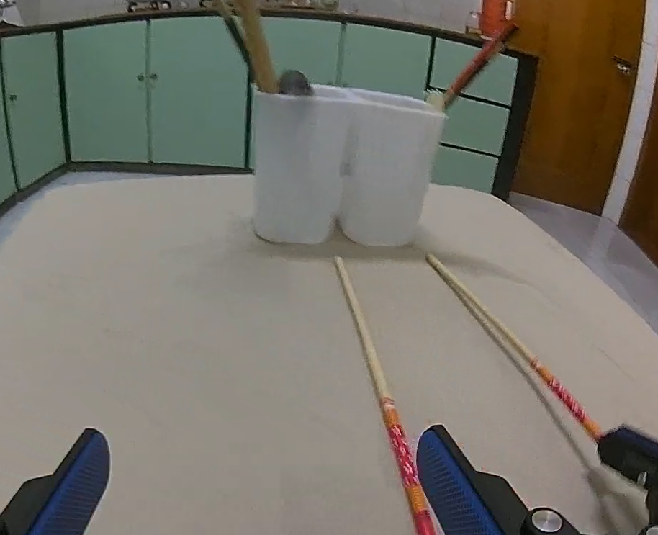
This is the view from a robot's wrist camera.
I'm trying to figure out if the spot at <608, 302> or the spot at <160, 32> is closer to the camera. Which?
The spot at <608, 302>
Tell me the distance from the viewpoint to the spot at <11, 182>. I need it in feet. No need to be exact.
Roughly 5 ft
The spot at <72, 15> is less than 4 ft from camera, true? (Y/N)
N
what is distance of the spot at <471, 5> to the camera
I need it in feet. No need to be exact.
Roughly 6 ft
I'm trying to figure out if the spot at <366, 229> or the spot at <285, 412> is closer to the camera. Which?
The spot at <285, 412>
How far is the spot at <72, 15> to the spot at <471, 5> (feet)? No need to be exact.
Roughly 7 ft
